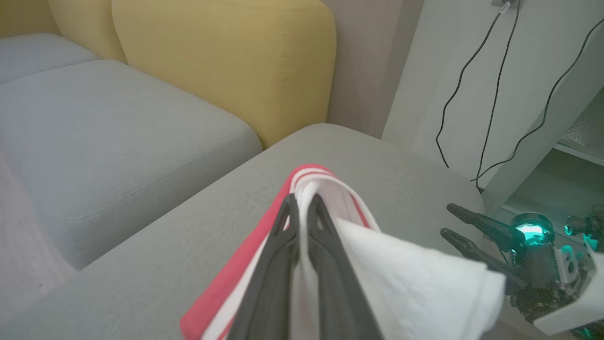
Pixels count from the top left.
Q1. What's the range from the camera to the spot at (553, 301)?
a) 47.5 centimetres
b) 67.5 centimetres
c) 23.5 centimetres
d) 33.4 centimetres
A1. c

Q2. Could you tell me how far apart the spot at (473, 16) and the spot at (484, 103) really are?
a) 56.9 centimetres
b) 108.1 centimetres
c) 15.7 centimetres
d) 29.9 centimetres
A2. d

Q3. which one closer to camera, the spot at (187, 301) or the spot at (364, 125)?
a) the spot at (187, 301)
b) the spot at (364, 125)
A3. a

Q4. Does the spot at (401, 221) sit beyond the 80 centimetres mark from the camera?
a) No
b) Yes
A4. a

Q5. Estimate the camera's range to the spot at (441, 42).
a) 23.8 centimetres
b) 82.6 centimetres
c) 44.4 centimetres
d) 153.9 centimetres
A5. b

